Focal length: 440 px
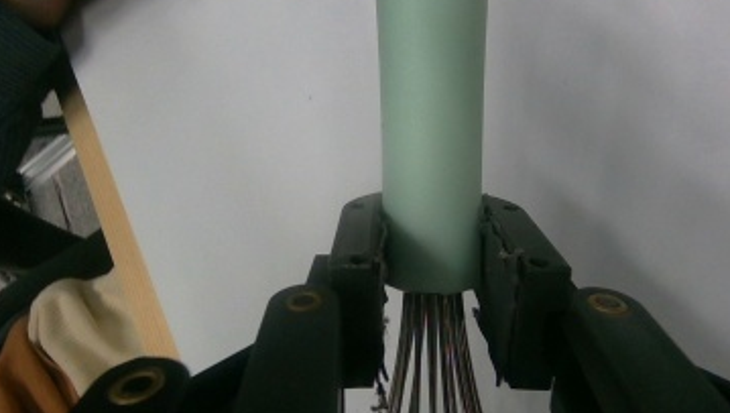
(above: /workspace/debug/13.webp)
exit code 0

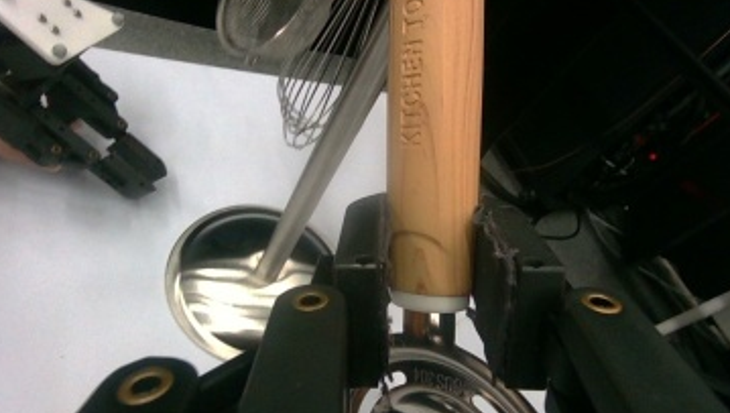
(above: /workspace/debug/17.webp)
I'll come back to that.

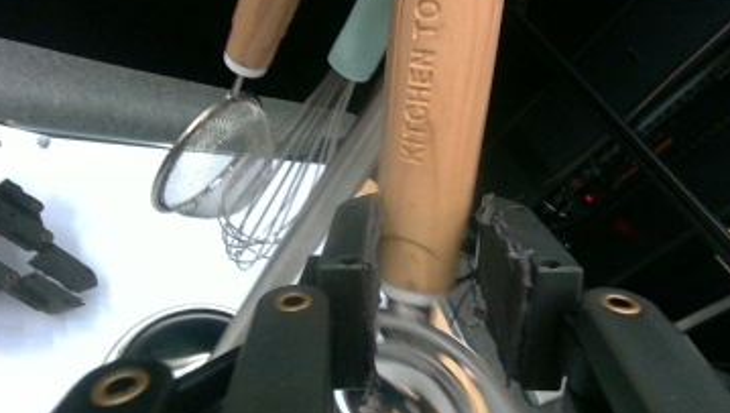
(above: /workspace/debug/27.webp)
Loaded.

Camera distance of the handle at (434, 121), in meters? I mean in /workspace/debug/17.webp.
The depth of the handle at (434, 121) is 0.093 m.
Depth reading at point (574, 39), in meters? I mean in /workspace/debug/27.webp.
Seen from the camera, point (574, 39) lies at a depth of 1.341 m.
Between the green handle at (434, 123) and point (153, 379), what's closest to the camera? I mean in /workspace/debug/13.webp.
For the green handle at (434, 123) versus point (153, 379), closer to the camera is point (153, 379).
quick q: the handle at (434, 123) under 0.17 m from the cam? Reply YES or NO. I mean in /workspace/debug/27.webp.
YES.
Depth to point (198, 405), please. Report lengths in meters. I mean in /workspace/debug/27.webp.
Judging by eye, point (198, 405) is 0.063 m from the camera.
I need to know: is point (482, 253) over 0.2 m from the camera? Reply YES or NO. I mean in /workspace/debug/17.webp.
NO.
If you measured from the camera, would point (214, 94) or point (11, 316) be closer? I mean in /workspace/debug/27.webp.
Weighing point (214, 94) against point (11, 316) for camera distance, the nearer is point (11, 316).
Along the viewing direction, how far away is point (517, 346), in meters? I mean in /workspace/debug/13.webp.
The estimated depth of point (517, 346) from the camera is 0.076 m.
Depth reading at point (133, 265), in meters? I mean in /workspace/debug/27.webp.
The distance from the camera to point (133, 265) is 0.394 m.
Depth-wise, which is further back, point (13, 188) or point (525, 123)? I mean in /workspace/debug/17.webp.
Comparing point (525, 123) and point (13, 188), the more distant object is point (525, 123).
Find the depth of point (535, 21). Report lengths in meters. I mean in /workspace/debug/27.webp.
Point (535, 21) appears at a camera distance of 1.286 m.
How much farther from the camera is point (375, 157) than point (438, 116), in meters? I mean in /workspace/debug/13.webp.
Compared with point (438, 116), point (375, 157) is farther from the lens by 0.096 m.
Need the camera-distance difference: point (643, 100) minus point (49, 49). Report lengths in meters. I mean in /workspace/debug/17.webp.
Relative to point (49, 49), point (643, 100) is further back by 1.018 m.
